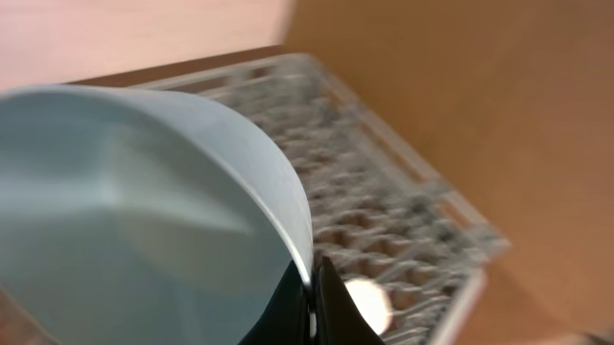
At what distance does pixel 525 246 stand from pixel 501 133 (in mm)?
201

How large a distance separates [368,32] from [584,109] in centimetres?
34.1

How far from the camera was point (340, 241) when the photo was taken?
0.44 meters

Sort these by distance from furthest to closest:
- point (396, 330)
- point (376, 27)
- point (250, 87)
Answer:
1. point (376, 27)
2. point (250, 87)
3. point (396, 330)

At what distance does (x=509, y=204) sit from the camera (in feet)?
1.67

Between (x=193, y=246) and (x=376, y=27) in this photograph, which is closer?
(x=193, y=246)

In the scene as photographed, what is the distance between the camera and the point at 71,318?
0.416ft

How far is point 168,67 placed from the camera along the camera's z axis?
1.862 feet

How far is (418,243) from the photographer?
0.47 metres

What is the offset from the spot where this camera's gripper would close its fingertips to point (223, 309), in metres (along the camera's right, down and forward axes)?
(-0.037, 0.028, 0.046)

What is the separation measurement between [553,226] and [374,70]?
38.9 cm

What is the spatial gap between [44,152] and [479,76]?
20.56 inches

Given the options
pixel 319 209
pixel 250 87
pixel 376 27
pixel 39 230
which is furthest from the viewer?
pixel 376 27

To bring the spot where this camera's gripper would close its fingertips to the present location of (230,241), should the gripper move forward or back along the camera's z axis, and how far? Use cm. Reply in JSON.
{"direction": "forward", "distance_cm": 4.7}

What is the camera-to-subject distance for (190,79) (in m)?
0.44

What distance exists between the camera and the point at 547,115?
16.83 inches

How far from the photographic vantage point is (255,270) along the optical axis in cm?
13.8

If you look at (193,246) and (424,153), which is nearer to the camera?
(193,246)

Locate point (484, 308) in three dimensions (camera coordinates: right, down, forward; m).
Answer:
(0.287, 0.218, 0.490)

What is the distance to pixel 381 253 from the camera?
45.0 centimetres

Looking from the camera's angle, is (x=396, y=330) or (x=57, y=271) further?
(x=396, y=330)

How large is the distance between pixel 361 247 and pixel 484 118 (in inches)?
11.09

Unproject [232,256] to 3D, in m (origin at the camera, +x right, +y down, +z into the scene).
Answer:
(-0.033, 0.039, 0.143)

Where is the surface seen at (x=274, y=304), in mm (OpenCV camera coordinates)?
(-6, 28, 66)

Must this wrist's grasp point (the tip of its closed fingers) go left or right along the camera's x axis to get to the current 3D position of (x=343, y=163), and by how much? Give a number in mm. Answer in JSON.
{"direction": "right", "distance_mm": 65}

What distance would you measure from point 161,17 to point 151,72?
99 millimetres

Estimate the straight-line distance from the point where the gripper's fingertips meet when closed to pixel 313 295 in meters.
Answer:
0.02
